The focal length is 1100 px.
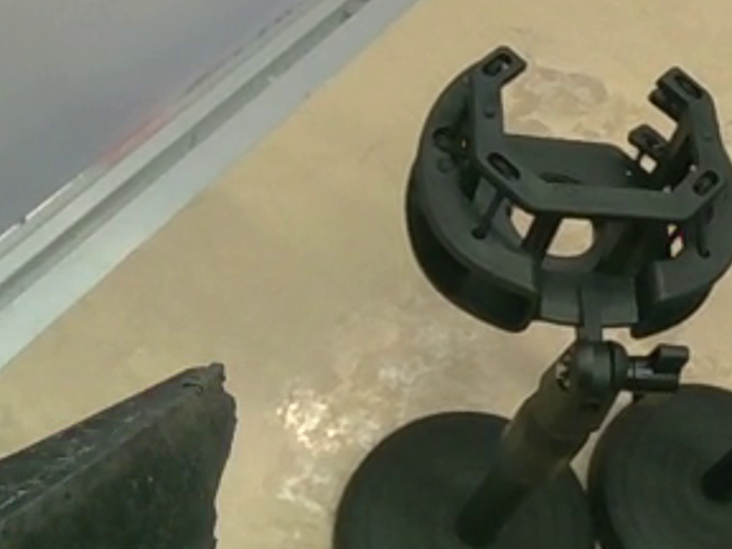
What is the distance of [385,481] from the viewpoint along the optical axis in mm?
464

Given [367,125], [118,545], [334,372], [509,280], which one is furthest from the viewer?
[367,125]

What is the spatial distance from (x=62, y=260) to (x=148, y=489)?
0.415m

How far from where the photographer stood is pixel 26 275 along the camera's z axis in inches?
20.76

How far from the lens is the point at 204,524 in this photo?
5.76 inches

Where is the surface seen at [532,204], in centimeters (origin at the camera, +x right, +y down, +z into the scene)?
(4.8, -2.0, 30.9)

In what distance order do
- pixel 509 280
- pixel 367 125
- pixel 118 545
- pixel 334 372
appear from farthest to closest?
pixel 367 125
pixel 334 372
pixel 509 280
pixel 118 545

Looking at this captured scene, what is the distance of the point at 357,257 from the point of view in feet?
1.745

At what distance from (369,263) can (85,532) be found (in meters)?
0.419

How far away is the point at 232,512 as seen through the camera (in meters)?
0.468

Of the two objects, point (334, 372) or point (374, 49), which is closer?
point (334, 372)

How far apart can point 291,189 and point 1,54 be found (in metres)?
0.136

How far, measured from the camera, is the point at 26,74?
500 millimetres

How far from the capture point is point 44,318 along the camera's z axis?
50.2cm

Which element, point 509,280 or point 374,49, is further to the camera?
point 374,49

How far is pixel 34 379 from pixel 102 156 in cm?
13.2

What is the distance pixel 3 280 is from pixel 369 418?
17.2 cm

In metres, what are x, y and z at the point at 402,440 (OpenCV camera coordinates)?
(0.018, 0.070, 0.475)

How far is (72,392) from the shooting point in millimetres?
485

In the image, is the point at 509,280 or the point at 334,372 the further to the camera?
the point at 334,372

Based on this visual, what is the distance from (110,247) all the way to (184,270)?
3.6 cm

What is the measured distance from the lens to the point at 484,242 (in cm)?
31.9

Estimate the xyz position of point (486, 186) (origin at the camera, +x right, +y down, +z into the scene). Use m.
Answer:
(0.037, -0.027, 0.333)
